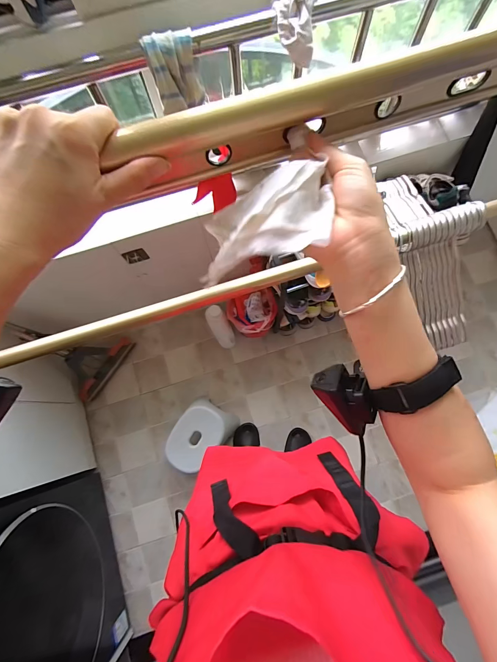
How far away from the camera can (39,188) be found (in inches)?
7.52

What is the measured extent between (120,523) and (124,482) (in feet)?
0.565

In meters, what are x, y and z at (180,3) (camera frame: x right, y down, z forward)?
(-0.123, -0.600, 0.622)

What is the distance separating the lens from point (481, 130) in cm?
87.8

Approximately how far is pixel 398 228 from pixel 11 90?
0.709 meters

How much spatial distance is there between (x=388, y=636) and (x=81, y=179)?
0.366 meters

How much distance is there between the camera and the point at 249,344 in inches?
57.26

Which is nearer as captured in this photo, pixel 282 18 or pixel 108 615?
pixel 282 18

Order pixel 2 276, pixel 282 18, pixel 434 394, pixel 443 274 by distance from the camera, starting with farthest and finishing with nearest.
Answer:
pixel 443 274, pixel 282 18, pixel 434 394, pixel 2 276

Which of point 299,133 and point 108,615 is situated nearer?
point 299,133

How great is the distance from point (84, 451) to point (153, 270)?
90.1cm

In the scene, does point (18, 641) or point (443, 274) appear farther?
point (18, 641)

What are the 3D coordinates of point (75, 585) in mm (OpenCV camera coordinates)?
(-746, 1109, 1311)

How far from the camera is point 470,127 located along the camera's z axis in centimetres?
92.2

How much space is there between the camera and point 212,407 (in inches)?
50.68

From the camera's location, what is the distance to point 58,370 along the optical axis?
143.6cm

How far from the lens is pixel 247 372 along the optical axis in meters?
1.422

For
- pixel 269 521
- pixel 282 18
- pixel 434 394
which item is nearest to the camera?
pixel 434 394

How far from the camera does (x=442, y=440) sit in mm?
237

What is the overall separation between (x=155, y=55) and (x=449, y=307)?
0.707 m

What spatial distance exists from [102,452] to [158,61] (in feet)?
4.643

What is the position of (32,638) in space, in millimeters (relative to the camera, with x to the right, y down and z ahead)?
(-841, 1205, 1172)

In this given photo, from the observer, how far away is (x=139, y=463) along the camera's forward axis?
140.6 cm
